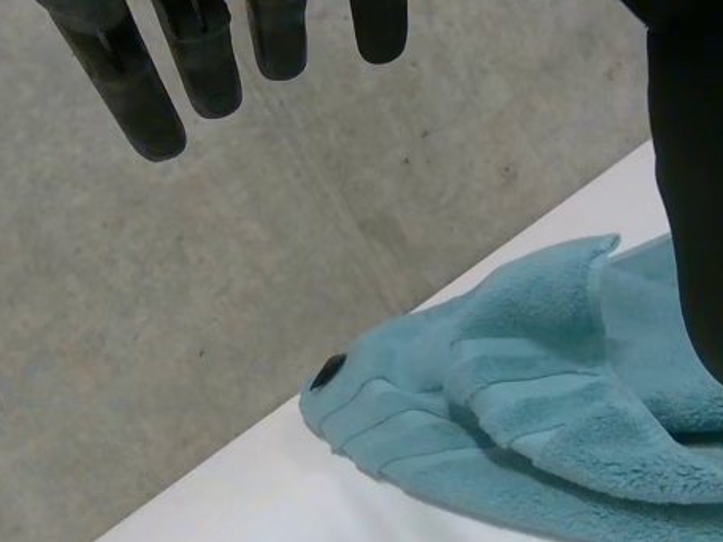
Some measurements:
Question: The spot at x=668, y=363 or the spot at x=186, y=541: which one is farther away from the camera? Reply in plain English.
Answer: My answer is the spot at x=186, y=541.

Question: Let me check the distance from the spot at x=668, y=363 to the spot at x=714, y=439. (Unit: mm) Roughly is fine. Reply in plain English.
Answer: The distance is about 56 millimetres.

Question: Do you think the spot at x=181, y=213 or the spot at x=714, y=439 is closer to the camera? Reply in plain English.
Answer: The nearer one is the spot at x=714, y=439.

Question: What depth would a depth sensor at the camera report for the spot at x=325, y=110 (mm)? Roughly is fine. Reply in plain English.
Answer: 681 millimetres from the camera.

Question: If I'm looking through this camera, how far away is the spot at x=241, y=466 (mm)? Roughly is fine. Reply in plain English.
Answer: Roughly 619 millimetres.

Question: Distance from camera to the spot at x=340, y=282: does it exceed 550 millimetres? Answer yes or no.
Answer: yes

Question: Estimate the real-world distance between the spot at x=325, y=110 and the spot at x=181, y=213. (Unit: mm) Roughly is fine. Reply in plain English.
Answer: 188 millimetres

